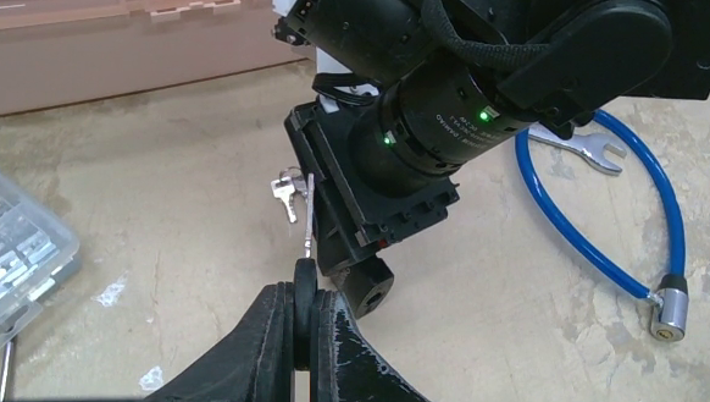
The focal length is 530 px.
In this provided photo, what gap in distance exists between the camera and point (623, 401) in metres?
0.418

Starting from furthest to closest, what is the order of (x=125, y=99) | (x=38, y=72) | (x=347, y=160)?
(x=125, y=99), (x=38, y=72), (x=347, y=160)

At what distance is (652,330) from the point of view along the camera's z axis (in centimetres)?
44.9

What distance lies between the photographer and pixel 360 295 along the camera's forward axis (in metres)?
0.369

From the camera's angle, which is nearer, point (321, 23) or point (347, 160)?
point (321, 23)

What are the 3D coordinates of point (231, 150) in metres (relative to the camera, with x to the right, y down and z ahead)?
(-0.108, -0.043, 0.451)

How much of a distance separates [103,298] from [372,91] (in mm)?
236

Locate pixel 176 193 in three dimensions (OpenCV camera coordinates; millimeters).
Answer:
(-144, -6, 417)

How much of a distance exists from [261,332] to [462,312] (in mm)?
346

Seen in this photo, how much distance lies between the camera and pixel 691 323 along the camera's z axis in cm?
47.3

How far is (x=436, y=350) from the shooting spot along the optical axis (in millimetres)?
402

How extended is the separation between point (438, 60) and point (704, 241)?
0.442 meters

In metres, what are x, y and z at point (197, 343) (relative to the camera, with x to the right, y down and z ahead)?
(-0.111, 0.100, 0.362)

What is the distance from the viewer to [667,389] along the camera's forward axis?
1.421ft

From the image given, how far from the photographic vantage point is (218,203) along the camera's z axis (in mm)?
422

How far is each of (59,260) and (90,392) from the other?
3.48 inches

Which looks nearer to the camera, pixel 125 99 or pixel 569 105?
pixel 569 105

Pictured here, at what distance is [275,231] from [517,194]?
235 mm

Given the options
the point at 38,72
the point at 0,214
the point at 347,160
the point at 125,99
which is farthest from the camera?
the point at 125,99

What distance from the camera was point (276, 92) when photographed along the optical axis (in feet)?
1.630

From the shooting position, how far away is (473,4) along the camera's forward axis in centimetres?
20.1

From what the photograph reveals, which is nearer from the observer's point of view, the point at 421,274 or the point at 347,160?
the point at 347,160

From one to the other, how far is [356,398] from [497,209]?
1.425 ft
